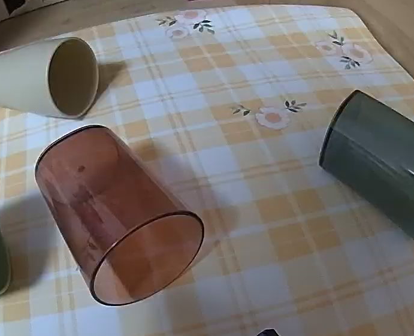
[request] From the camera, how far is the point at (154, 115) in centimetres? A rough figure will do.
[reply] approx. 31 centimeters
[request] What depth would a depth sensor at the camera report for the point at (204, 302) in centimetres? A rough figure will do.
[reply] approx. 21 centimeters
[request] How far from the camera would you say the point at (363, 82) is in centimetres? A rough figure will do.
[reply] approx. 36 centimeters
